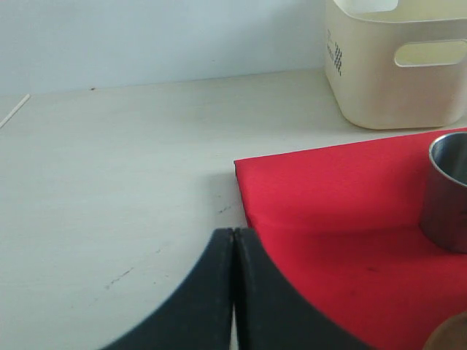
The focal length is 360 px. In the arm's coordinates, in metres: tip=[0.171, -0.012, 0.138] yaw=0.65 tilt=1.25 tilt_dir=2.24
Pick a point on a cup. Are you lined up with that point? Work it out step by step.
Cup: pixel (446, 189)
Where the gripper would land if lowered vertically: below the image
Offset right in the image ≈ 0.157 m
Offset up in the image ≈ 0.131 m
Image right, in the arm's axes = (cos(yaw), sin(yaw)) = (cos(0.65), sin(0.65)) = (0.796, 0.605)
Image up, in the arm's axes = (-sin(yaw), cos(yaw)) = (-0.605, 0.796)
Move = offset right · image right + offset up · image up = 0.157 · (0.796, 0.605) + 0.131 · (-0.605, 0.796) = (0.046, 0.199) m
Goal = tip + move = (0.171, -0.012) + (0.046, 0.199) = (0.217, 0.187) m
Length of the move = √(0.046² + 0.199²) = 0.204 m
Lined up (within 0.02 m)? 0.204 ≥ 0.02, so no
